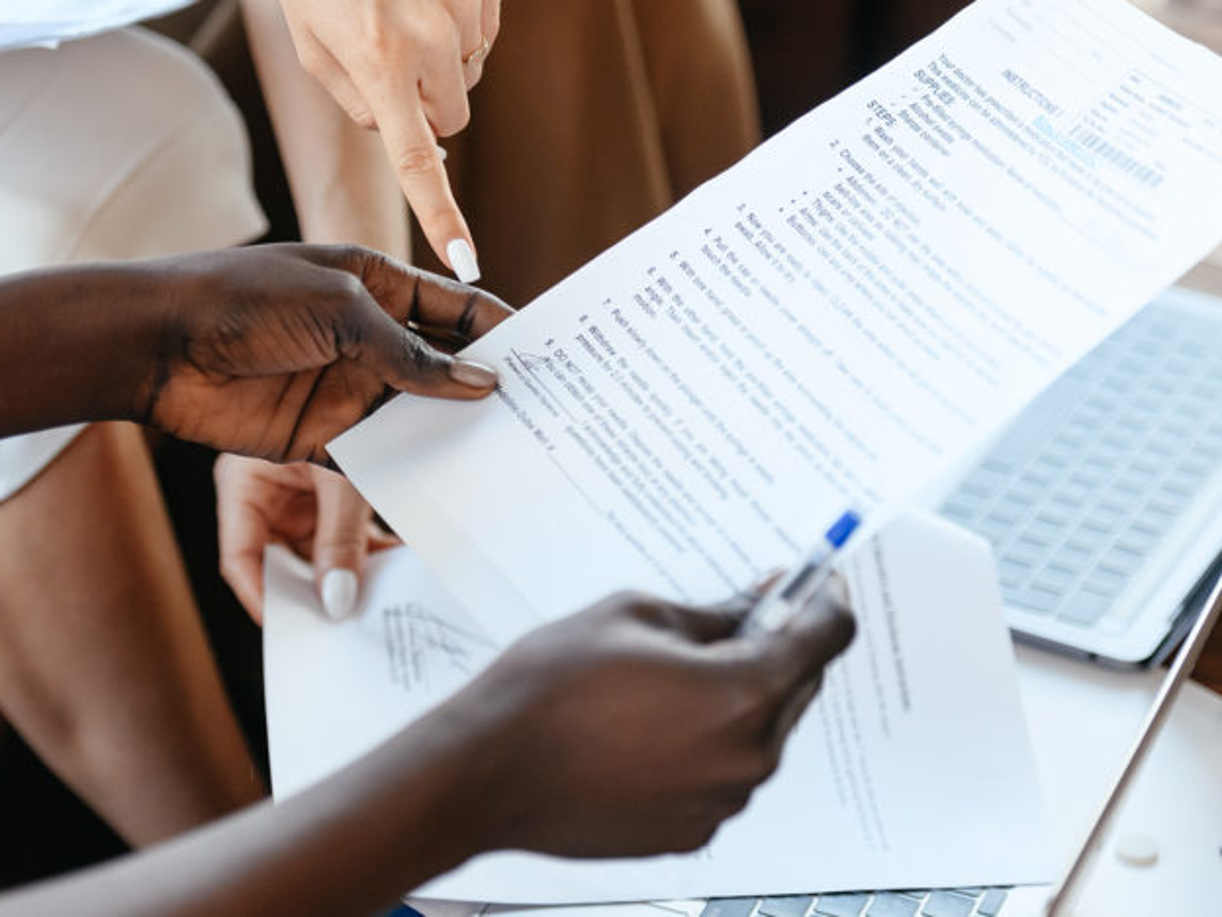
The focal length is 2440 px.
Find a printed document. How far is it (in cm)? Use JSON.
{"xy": [833, 788], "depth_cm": 70.8}
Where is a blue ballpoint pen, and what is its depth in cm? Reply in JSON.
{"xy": [799, 579], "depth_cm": 61.0}
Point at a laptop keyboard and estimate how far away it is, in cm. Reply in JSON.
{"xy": [1115, 463], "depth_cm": 84.7}
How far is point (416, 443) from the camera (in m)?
0.700
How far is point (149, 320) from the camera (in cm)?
73.5
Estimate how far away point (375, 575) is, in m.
0.798
